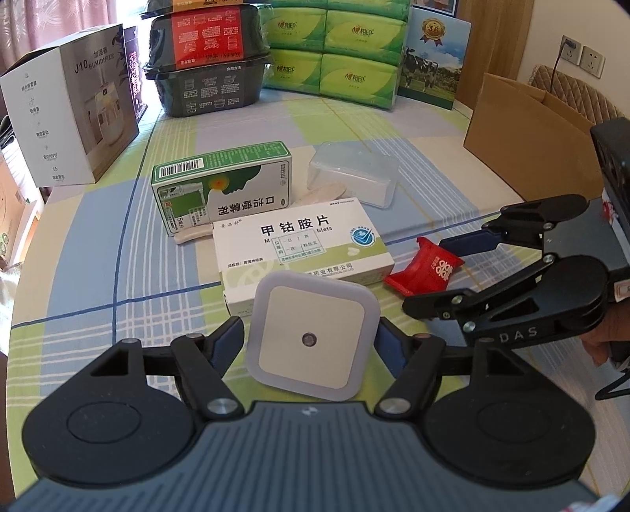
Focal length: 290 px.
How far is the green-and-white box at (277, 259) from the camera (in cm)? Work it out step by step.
Real size: about 11.9 cm
Edges: (220, 271), (380, 238)
Size in pixels = sqrt((380 - 220)^2 + (271 - 238)^2) = 163 px
Distance = focal length * real size / size in pixels = 290 * 11.9 / 163 = 21.2 cm
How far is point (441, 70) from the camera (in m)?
0.458
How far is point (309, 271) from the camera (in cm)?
19.5
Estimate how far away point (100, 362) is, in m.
0.068
